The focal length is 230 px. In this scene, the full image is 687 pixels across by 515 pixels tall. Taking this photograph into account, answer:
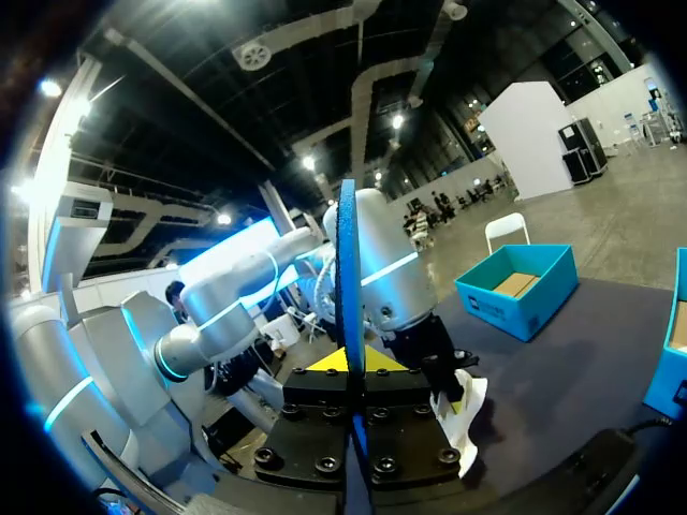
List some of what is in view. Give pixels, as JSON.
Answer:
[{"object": "insole", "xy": [348, 269]}, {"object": "shoe", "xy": [464, 413]}]

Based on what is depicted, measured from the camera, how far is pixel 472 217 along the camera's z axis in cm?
567.6

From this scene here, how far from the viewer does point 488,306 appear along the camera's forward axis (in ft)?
1.985

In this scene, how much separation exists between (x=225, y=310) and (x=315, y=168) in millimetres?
7032

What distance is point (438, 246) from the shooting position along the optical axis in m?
5.757

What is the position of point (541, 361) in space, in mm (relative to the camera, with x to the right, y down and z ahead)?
(438, 233, 370)

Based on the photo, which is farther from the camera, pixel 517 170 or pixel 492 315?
pixel 517 170

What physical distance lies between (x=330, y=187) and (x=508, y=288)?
6768 mm

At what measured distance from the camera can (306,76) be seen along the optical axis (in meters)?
3.558

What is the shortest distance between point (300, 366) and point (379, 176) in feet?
19.622

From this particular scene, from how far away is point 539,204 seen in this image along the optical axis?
141.23 inches

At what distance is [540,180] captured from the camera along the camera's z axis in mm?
3830

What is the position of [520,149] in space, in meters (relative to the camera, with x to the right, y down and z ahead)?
(3.932, -2.784, 3.936)

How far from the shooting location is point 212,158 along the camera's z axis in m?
4.156

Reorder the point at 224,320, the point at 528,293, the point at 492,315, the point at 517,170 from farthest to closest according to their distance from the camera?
the point at 517,170
the point at 492,315
the point at 528,293
the point at 224,320

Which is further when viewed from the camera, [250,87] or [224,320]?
[250,87]

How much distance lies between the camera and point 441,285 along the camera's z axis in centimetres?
333.3

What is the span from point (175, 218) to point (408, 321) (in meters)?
6.914
